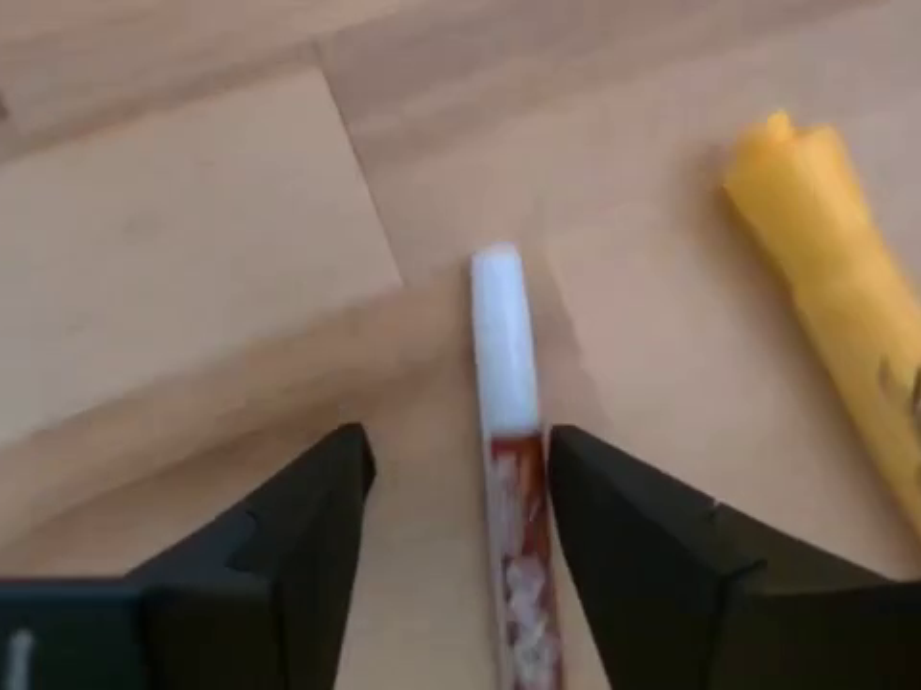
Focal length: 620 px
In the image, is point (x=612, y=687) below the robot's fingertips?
Yes.
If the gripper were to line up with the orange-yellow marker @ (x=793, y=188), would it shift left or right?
Right for the orange-yellow marker @ (x=793, y=188).
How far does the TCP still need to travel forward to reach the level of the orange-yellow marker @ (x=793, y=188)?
9 millimetres ahead.
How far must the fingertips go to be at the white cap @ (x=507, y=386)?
About 19 millimetres straight-line.
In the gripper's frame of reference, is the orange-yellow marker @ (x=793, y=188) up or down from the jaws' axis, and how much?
The gripper should go 46 millimetres up.
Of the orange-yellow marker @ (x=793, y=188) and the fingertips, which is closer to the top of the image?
The orange-yellow marker @ (x=793, y=188) is nearer the top of the image than the fingertips.
